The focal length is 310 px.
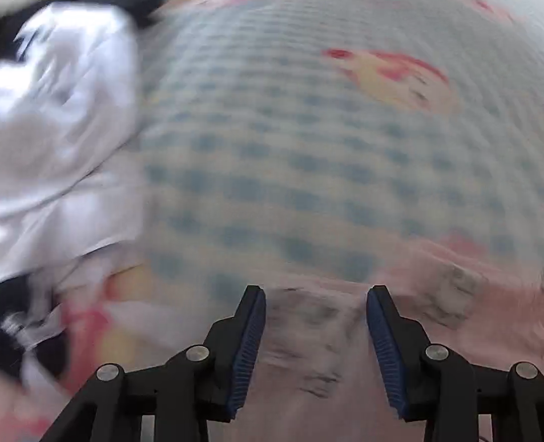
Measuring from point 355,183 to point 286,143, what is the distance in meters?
0.051

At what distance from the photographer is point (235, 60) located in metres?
0.274

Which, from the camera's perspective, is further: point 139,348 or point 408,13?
point 408,13

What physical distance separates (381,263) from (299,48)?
0.820 feet

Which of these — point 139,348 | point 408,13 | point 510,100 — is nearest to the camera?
point 139,348

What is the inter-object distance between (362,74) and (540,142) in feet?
0.609

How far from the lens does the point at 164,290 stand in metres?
0.132

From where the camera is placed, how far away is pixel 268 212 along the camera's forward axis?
6.26 inches

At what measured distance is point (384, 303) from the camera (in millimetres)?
94

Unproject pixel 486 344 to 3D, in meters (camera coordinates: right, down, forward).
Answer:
(0.085, 0.052, 0.097)

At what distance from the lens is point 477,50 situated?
0.315 meters

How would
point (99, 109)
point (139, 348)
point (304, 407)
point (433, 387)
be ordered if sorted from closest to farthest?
point (433, 387) < point (304, 407) < point (139, 348) < point (99, 109)

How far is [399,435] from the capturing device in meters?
0.084

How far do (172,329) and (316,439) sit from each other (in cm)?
7.3

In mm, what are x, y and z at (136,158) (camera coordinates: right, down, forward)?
(-87, -39, 182)

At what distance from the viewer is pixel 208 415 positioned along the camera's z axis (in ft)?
0.209

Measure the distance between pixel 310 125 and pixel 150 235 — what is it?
12.5 centimetres

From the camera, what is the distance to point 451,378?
2.29 inches

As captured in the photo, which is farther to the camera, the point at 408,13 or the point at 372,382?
the point at 408,13

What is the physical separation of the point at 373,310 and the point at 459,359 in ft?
0.121

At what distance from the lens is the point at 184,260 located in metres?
0.143

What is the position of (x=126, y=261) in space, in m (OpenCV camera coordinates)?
(-0.070, 0.019, 0.137)

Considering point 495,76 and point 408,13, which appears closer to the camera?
point 495,76
